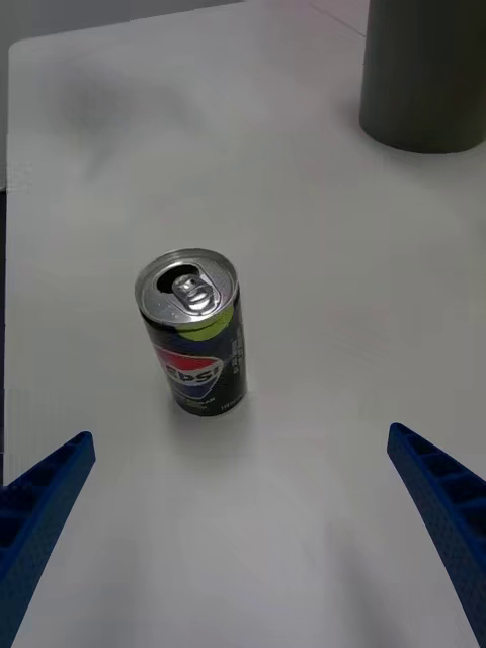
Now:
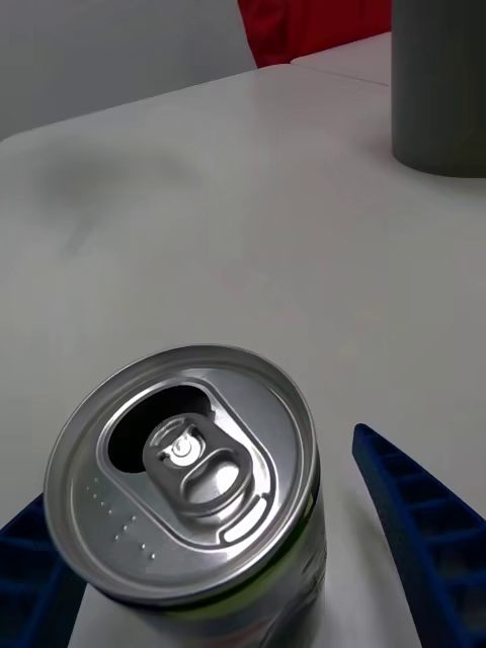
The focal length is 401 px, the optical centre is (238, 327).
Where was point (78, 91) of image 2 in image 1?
out of view
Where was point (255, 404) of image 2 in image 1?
[217, 273]
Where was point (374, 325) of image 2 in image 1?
[308, 256]
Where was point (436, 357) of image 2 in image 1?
[341, 280]
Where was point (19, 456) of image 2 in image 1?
[74, 314]
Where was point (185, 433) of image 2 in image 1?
[188, 281]
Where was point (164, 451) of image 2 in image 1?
[180, 286]
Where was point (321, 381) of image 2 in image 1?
[266, 287]
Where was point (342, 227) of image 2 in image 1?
[304, 182]
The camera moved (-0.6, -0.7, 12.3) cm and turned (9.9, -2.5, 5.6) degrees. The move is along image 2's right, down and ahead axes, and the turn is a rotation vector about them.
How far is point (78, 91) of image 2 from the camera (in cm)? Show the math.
Match in image 1: out of view, so can't triangulate
Depth ≈ 107.4 cm
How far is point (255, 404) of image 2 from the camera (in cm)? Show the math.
Match in image 1: (217, 273)
Lens distortion: small
Without the rotation = (217, 273) rotated by (-9.9, 2.5, -5.6) degrees = (233, 344)
Parallax in y = 344 - 404 = -60 px
Pixels from centre = 344 - 327 = 17 px
Depth = (focal length * move down - pixels from centre * move ahead) / parallax = (401 * (-0.7) - 17 * 12.3) / (-60) = (-280.7 - 209.1) / (-60) = -489.8 / (-60) = 8.2 cm
